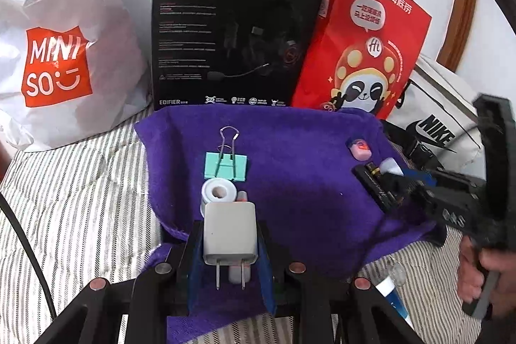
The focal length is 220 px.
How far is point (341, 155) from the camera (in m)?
0.278
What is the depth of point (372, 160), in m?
0.285
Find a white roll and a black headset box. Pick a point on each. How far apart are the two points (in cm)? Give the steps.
White roll: at (217, 189), depth: about 18.1 cm
Black headset box: at (235, 13), depth: about 20.7 cm
Gap across the image: about 20.1 cm
Depth gap = 20.7 - 18.1 = 2.6 cm
Distance = sqrt(gap across the image^2 + depth gap^2) = sqrt(20.1^2 + 2.6^2) = 20.3 cm
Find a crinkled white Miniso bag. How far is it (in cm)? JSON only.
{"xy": [67, 75], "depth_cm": 14.8}
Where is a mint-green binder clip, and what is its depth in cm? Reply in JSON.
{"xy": [219, 164], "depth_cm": 21.6}
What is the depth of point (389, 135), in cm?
34.3
